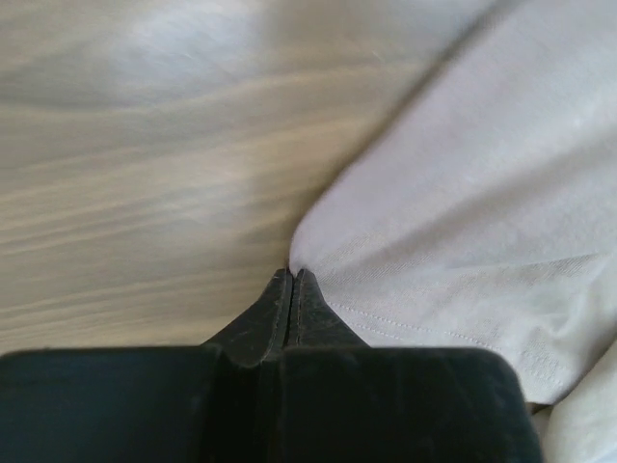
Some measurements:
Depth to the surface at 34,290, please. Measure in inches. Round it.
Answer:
The range from the camera to the surface at 34,290 is 6 in.
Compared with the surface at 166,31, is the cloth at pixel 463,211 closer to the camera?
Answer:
No.
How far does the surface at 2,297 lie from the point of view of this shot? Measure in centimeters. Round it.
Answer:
From the viewpoint of this photo, the surface at 2,297 is 16 cm away.
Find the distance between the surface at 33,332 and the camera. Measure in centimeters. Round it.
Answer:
Seen from the camera, the surface at 33,332 lies at a depth of 17 cm.
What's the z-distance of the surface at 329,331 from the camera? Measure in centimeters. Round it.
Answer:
The camera is separated from the surface at 329,331 by 9 cm.
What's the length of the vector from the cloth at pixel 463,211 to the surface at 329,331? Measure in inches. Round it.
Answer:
From the cloth at pixel 463,211 to the surface at 329,331 it is 3 in.
